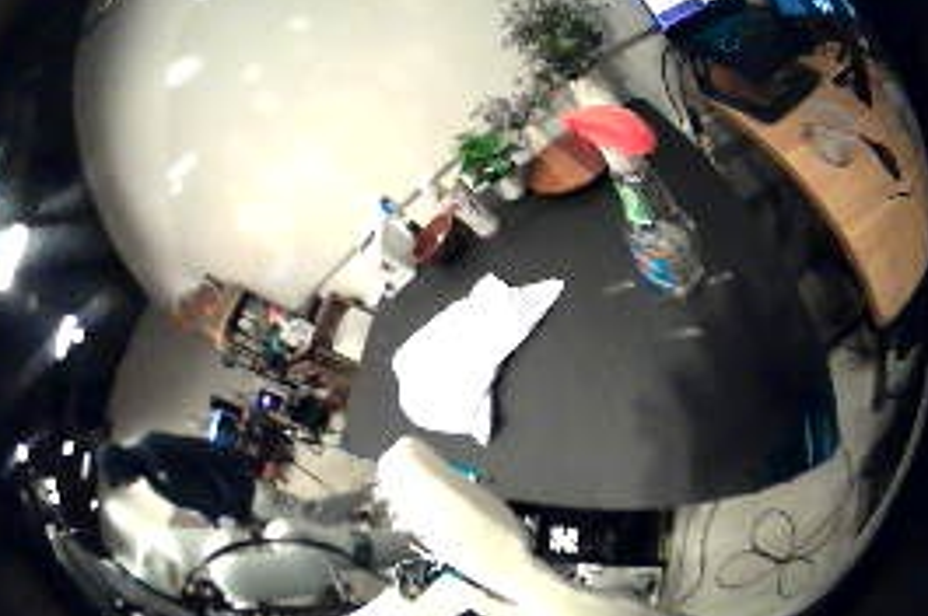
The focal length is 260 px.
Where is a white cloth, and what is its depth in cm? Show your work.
Position in the image: (449, 362)
Edge pixels: (426, 429), (498, 281)
Span in pixels = sqrt((498 - 426)**2 + (429 - 281)**2) = 165 px
Real span ~ 34.3 cm
Distance = focal length * real span / span in pixels = 260 * 34.3 / 165 = 54.0 cm
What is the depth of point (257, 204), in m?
1.154
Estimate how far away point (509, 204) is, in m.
0.751
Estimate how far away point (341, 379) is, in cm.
162.4
